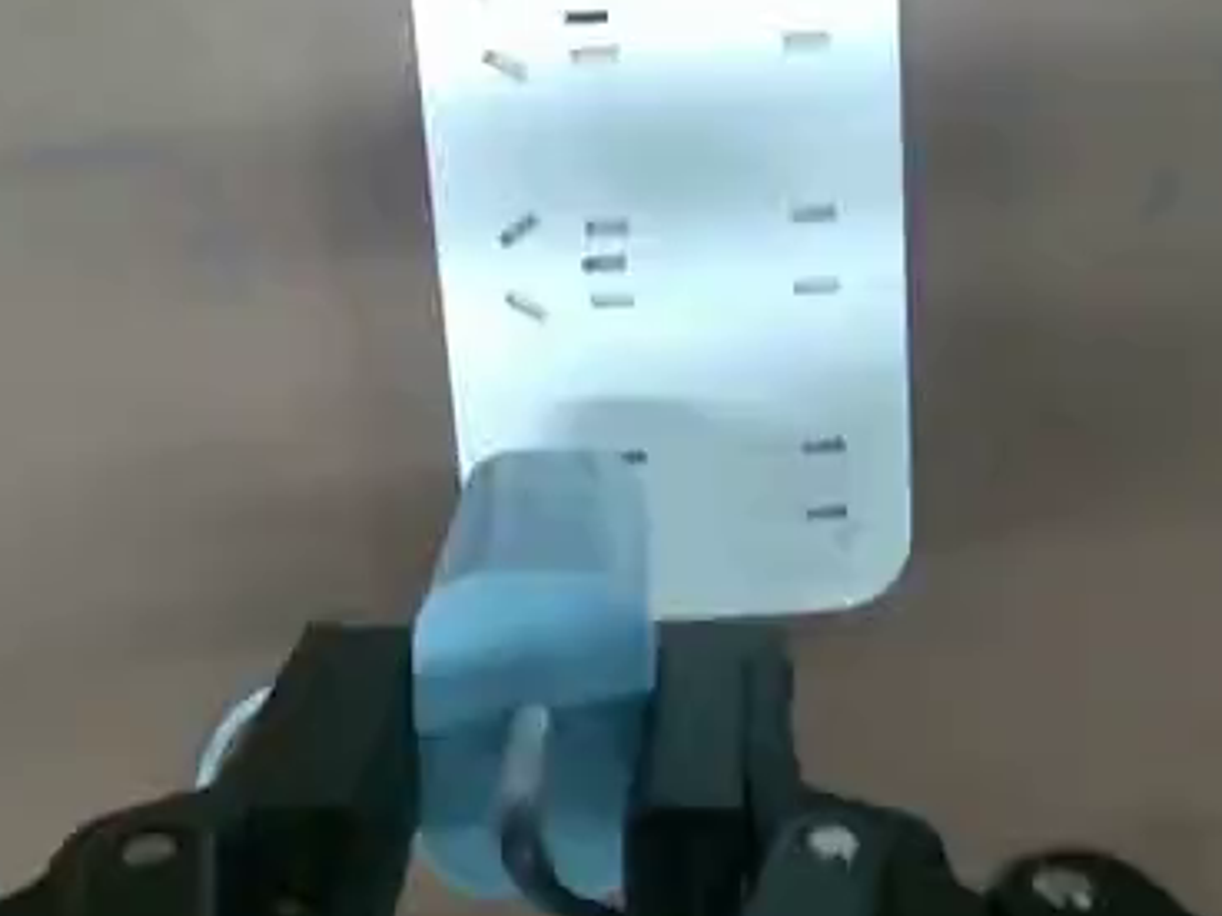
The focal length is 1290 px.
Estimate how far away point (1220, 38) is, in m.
0.233
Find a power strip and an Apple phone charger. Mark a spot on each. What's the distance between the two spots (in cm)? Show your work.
Power strip: pixel (642, 44), depth ≈ 22.3 cm
Apple phone charger: pixel (536, 625), depth ≈ 13.3 cm
Gap in the image plane ≈ 7.8 cm
Depth gap = 22.3 - 13.3 = 9.0 cm
Straight-line distance = √(gap in the image plane² + depth gap²) = √(7.8² + 9.0²) = 11.9 cm
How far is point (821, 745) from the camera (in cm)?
26.4
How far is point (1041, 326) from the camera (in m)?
0.245
